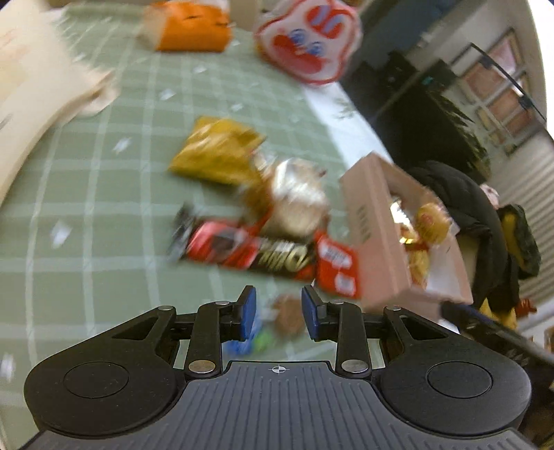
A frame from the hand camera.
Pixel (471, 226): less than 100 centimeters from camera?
yep
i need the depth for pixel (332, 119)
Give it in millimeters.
around 472 millimeters
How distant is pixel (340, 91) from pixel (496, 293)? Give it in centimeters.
around 175.8 centimeters
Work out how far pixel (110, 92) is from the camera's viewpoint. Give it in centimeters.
around 22.5 centimeters
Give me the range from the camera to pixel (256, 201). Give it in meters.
around 0.235 meters
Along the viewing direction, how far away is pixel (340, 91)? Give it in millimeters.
around 578 millimeters
